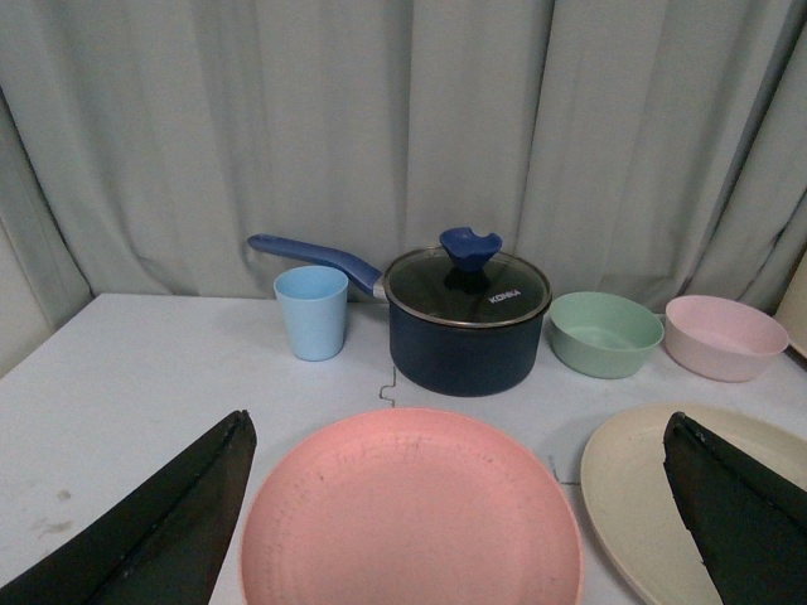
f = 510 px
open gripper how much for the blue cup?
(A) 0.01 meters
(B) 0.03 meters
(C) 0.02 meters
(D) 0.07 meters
(D)
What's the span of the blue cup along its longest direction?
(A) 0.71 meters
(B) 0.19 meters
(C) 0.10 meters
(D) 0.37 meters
(C)
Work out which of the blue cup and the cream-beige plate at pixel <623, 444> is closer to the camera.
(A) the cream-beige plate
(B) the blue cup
(A)
